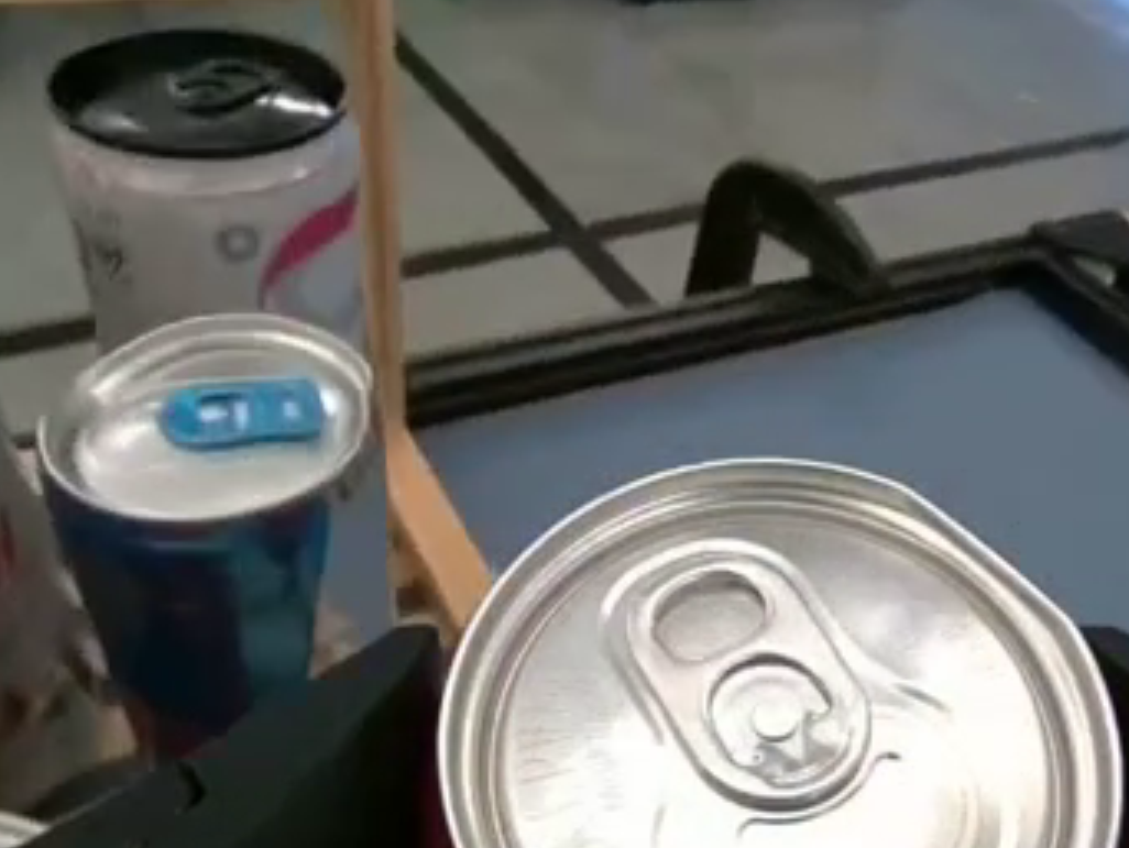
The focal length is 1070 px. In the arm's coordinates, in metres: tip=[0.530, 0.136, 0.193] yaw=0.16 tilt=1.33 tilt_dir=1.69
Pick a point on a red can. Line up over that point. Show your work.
Red can: pixel (780, 753)
Going straight down, the gripper lands at: (757, 679)
Offset right in the picture ≈ -0.003 m
Offset up in the picture ≈ -0.022 m
Picture right, in the arm's axes = (cos(yaw), sin(yaw)) = (cos(0.16), sin(0.16)) = (0.987, 0.159)
Picture up, in the arm's axes = (-sin(yaw), cos(yaw)) = (-0.159, 0.987)
Move = offset right × picture right + offset up × picture up = -0.003 × (0.987, 0.159) + (-0.022) × (-0.159, 0.987) = (0.001, -0.022) m
Target = tip + move = (0.530, 0.136) + (0.001, -0.022) = (0.531, 0.114) m
Length of the move = √(0.001² + (-0.022)²) = 0.022 m
Lined up before moving (within 0.02 m)? 0.022 ≥ 0.02, so no
